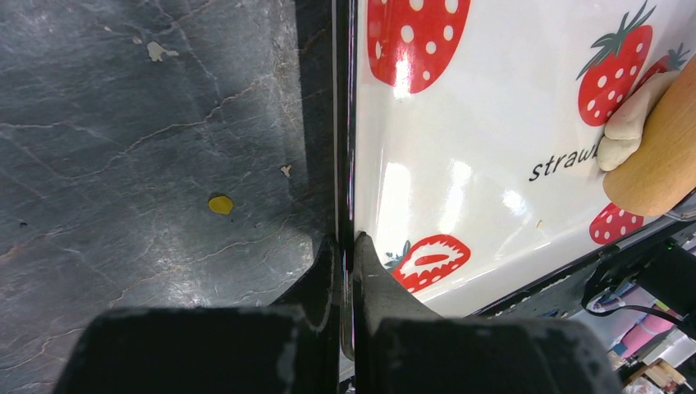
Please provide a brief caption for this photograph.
Gripper at the edge of a strawberry-patterned tray
For my depth test, please say which of the spot at (409, 245) and the spot at (161, 122) is the farther object. Answer in a sentence.
The spot at (409, 245) is deeper.
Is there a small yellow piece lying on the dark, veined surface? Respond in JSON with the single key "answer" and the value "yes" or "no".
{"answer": "yes"}
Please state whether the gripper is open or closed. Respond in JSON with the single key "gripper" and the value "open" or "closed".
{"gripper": "closed"}
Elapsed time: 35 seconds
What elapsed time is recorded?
35 seconds
the tray seen at (460, 189) vs the spot at (111, 107), which is further away
Answer in a sentence.
The tray seen at (460, 189) sits farther back.
Tell which is farther away: the spot at (84, 103) or the spot at (643, 77). Answer in a sentence.
The spot at (643, 77) is further.
